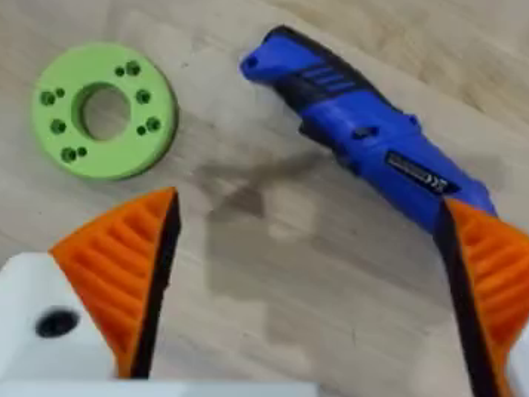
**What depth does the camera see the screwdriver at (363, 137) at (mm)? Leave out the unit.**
297

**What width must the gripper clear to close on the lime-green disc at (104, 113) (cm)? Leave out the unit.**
7.9

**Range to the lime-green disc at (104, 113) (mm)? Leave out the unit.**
329

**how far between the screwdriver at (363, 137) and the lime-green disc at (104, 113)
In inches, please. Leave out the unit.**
6.2

